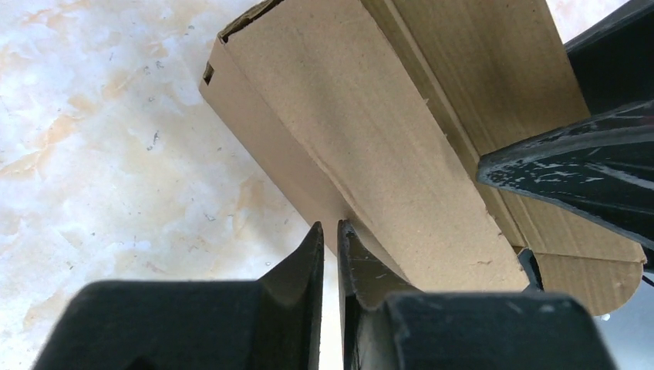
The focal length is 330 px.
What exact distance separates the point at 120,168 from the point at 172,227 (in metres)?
0.04

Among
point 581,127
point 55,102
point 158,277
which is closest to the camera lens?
point 581,127

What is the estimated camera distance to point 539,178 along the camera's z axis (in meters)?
0.12

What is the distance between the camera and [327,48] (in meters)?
0.12

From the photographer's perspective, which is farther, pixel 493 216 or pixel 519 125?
pixel 493 216

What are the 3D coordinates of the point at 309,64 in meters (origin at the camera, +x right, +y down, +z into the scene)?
(-0.008, -0.043, 0.118)

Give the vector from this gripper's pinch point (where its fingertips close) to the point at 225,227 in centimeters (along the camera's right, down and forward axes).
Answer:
(-6.3, 0.6, 4.8)

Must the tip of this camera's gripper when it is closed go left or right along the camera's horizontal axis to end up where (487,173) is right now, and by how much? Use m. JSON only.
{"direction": "right", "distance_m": 0.059}

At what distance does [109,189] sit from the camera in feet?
0.56

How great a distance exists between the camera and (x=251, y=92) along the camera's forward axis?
0.391 feet

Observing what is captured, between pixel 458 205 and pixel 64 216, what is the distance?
189 mm

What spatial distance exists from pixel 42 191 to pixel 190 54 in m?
0.10

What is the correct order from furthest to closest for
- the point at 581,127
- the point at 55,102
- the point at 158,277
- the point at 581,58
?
the point at 158,277, the point at 55,102, the point at 581,58, the point at 581,127

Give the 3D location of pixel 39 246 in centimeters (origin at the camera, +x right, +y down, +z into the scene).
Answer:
(-14.0, 2.9, 15.8)

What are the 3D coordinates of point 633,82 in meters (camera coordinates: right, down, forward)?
(0.105, -0.036, 0.115)

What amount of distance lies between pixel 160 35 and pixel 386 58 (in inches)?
5.03

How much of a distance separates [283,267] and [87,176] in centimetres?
13.5

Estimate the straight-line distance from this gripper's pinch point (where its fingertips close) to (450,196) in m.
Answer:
0.06

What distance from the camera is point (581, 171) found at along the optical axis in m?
0.11

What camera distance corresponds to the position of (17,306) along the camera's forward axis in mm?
155

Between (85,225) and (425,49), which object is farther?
(85,225)

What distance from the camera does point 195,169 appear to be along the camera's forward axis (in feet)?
0.62

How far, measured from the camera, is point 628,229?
0.354 feet

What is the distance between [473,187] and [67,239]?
19.8cm

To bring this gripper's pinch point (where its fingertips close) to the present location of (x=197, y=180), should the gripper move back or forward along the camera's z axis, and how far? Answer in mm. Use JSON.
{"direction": "forward", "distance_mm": 40}

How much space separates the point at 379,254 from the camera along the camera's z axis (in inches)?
5.66

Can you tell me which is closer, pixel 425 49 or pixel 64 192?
pixel 425 49
